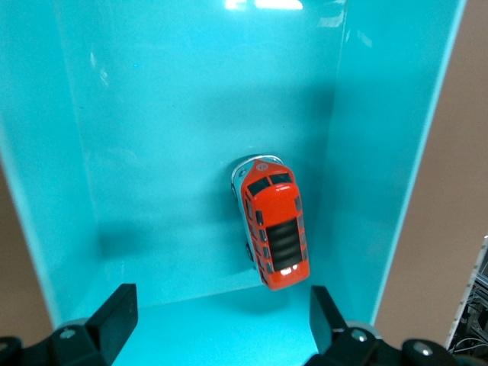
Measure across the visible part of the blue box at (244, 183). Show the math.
Actual size ≈ 23.5 cm
Endpoints: (8, 183), (413, 183)
Size in the image = 413 − 8 = 405 px
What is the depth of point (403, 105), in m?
0.20
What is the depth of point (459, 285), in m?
0.47
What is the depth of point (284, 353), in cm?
26.8
